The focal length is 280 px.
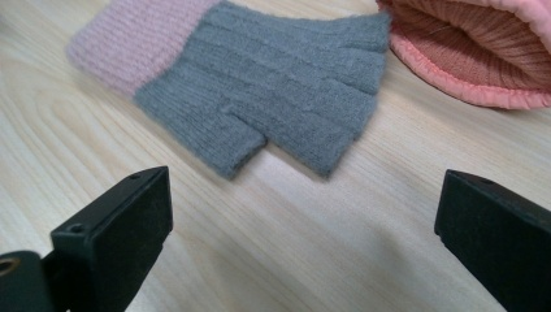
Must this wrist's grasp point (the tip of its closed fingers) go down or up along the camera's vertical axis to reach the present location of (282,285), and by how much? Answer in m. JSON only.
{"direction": "down", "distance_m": 0.042}

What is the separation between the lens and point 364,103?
0.139m

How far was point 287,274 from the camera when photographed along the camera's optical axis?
108 millimetres

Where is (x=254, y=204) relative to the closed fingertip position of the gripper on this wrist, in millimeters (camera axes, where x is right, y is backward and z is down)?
(-18, -9, 14)

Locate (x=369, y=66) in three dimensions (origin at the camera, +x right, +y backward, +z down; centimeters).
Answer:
(4.8, -14.3, -4.5)

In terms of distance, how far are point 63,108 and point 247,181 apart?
0.108m

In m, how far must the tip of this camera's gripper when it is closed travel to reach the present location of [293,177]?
0.015

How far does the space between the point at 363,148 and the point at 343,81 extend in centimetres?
3.7

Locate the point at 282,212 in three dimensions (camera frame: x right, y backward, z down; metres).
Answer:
(0.003, -0.120, 0.024)

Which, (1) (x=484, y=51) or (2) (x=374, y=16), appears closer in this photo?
(1) (x=484, y=51)

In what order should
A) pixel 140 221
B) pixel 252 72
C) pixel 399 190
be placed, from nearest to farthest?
pixel 140 221
pixel 399 190
pixel 252 72

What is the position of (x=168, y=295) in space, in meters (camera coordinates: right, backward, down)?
(-0.040, -0.105, 0.053)

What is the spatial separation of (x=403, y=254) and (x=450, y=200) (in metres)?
0.038

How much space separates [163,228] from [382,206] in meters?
0.087

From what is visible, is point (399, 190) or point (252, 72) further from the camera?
point (252, 72)

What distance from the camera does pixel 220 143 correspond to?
13.2 centimetres

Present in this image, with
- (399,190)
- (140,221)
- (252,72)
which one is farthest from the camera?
(252,72)

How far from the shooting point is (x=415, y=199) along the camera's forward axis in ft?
0.396

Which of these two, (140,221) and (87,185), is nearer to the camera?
(140,221)

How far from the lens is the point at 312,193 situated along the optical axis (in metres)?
0.123

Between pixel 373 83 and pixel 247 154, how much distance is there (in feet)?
0.236

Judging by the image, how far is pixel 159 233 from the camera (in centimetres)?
8.1

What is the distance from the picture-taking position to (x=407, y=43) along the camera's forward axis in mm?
155

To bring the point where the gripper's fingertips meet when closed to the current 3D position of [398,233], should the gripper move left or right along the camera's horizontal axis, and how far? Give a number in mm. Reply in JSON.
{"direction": "right", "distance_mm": 41}

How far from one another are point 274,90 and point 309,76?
20mm

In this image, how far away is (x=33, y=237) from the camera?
0.383 ft

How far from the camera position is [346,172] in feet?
0.419
